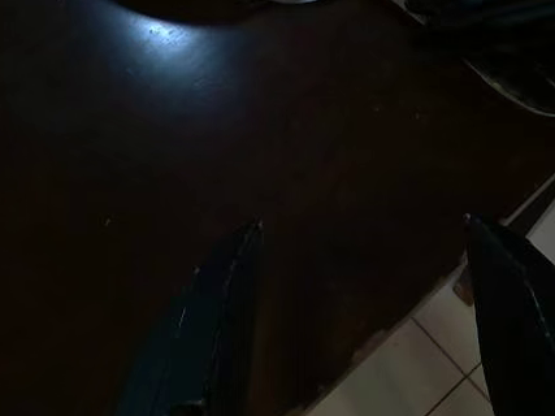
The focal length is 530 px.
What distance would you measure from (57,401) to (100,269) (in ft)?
0.136

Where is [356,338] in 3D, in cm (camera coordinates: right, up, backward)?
(2.4, -4.0, -16.4)

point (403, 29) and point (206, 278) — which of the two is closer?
point (206, 278)

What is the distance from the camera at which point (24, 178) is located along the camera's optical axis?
205 millimetres

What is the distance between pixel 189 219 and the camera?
0.619ft

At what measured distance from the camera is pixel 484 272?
0.098m

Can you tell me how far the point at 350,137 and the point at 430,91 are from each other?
0.118ft

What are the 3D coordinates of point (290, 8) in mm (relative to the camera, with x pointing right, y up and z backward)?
(6, 85, -221)

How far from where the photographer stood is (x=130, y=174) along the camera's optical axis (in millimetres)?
199

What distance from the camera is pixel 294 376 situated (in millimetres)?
163

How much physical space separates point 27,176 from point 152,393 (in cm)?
16.0

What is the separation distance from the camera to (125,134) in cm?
20.7

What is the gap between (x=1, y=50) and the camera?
235mm

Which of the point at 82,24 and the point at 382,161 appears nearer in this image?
the point at 382,161

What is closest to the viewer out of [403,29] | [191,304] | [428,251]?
[191,304]

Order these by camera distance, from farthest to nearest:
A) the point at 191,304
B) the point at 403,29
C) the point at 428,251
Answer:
the point at 403,29, the point at 428,251, the point at 191,304

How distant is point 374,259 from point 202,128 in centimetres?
8.2

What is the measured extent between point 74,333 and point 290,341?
7.0 cm

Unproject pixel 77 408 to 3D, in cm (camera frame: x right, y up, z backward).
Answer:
(-6.0, -6.0, -16.9)

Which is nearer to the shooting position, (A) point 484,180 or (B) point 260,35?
(A) point 484,180

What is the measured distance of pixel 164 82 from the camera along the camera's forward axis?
8.44 inches

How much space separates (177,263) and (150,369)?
0.361 feet

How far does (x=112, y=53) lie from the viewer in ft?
0.737
